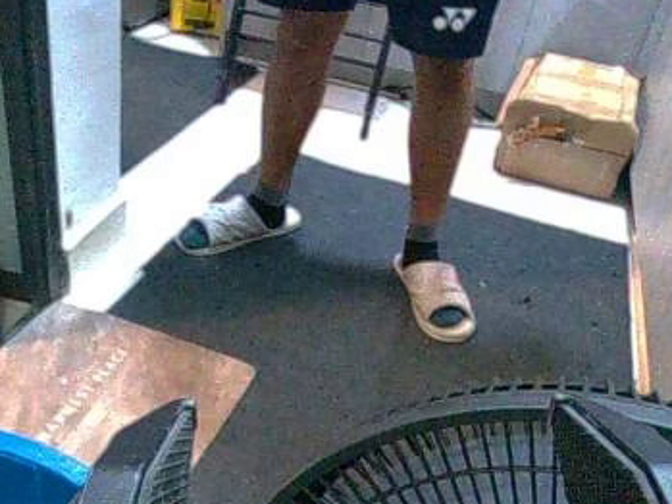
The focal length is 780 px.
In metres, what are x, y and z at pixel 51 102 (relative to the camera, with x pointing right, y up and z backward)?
(-0.410, 0.213, -1.136)

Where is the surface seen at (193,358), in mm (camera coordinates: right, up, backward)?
(-224, -169, -1219)

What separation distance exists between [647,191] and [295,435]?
94.3 cm

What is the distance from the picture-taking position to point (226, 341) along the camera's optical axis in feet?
4.144

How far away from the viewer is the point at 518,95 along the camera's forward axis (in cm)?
185.1

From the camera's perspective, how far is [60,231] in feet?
4.059

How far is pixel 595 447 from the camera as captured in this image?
9.7 cm

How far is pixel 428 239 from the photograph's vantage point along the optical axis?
144.5 centimetres

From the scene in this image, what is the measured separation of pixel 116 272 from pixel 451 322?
59.2cm

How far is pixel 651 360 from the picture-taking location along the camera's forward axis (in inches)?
49.72

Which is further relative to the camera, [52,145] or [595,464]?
[52,145]

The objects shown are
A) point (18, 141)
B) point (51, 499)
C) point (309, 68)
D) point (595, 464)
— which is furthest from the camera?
point (309, 68)

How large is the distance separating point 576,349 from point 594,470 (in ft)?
4.424

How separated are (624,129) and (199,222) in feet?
3.224

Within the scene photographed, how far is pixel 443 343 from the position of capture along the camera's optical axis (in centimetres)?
134.4

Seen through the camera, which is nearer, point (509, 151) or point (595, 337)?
point (595, 337)

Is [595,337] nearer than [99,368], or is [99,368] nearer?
[99,368]

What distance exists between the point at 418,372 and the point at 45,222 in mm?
632

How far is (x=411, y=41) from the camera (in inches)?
48.73

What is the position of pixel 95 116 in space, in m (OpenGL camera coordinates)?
(-0.387, 0.216, -1.270)

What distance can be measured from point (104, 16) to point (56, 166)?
0.795ft

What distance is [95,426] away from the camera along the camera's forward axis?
1072 millimetres

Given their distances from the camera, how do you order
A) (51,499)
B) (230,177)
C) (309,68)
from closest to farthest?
(51,499) → (309,68) → (230,177)
